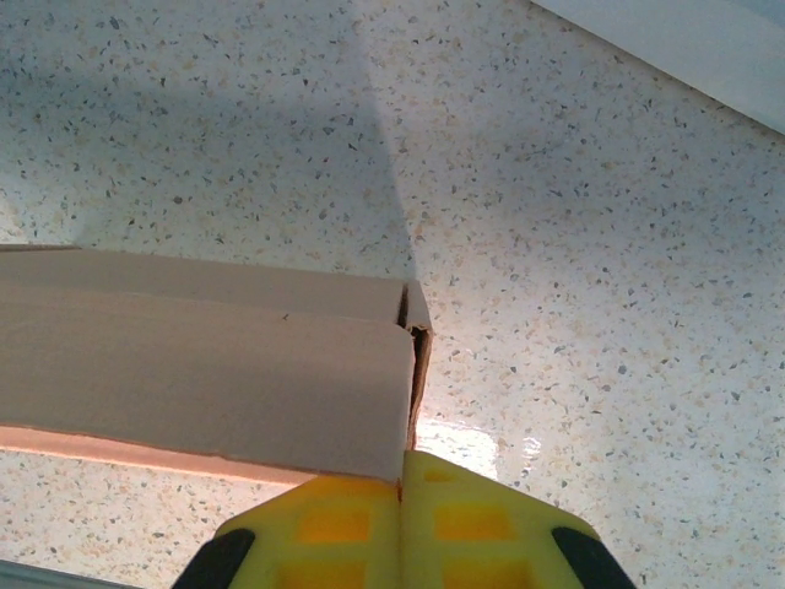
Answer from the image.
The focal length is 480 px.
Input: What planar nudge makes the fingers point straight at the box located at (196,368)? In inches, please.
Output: The move is 1.5 in left and 0.8 in up.
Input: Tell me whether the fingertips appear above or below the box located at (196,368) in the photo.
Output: In the photo, the fingertips are below the box located at (196,368).
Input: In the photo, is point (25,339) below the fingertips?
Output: No.
